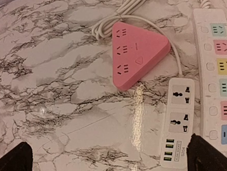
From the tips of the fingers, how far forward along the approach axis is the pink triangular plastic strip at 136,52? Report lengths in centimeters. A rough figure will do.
About 25 centimeters, forward only.
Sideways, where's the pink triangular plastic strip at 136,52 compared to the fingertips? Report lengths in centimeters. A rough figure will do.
6 centimeters right to line up with the pink triangular plastic strip at 136,52.
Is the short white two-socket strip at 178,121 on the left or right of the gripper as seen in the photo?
Should be right.
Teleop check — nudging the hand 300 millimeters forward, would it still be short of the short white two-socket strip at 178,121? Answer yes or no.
No.
